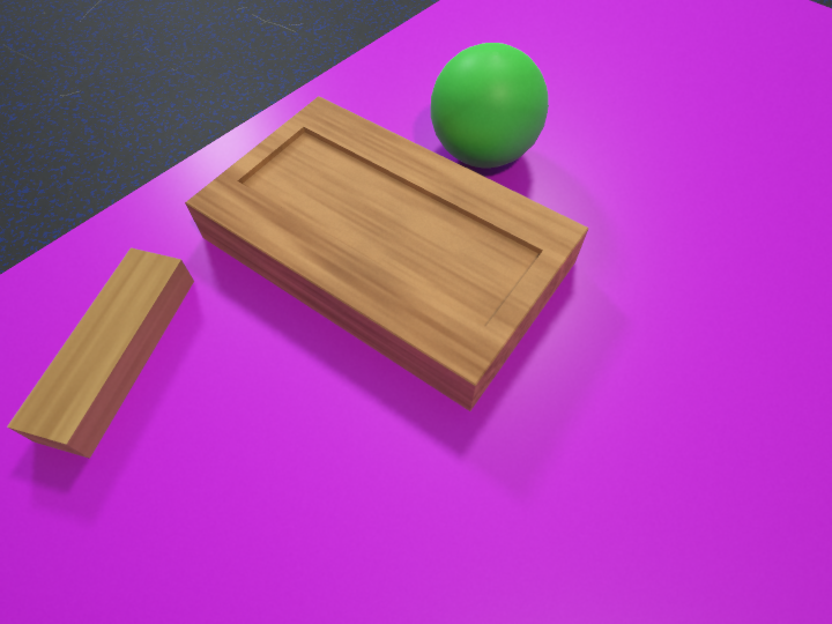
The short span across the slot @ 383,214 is 2 in.
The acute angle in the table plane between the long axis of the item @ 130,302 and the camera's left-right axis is 75 degrees.
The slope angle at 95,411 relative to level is 89 degrees.
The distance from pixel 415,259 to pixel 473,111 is 3 in.
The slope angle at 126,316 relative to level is 0 degrees.
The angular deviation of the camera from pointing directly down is 32 degrees.
